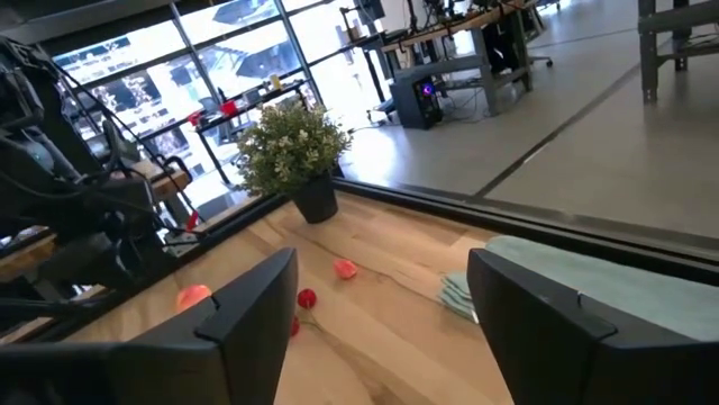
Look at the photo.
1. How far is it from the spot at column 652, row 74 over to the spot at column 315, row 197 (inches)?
Somewhere around 96.2 inches.
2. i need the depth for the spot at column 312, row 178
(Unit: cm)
The camera is 59.5 centimeters from the spot at column 312, row 178.
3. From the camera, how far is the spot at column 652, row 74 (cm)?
That's 211.0 centimeters.
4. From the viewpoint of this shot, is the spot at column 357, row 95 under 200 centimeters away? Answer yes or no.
No
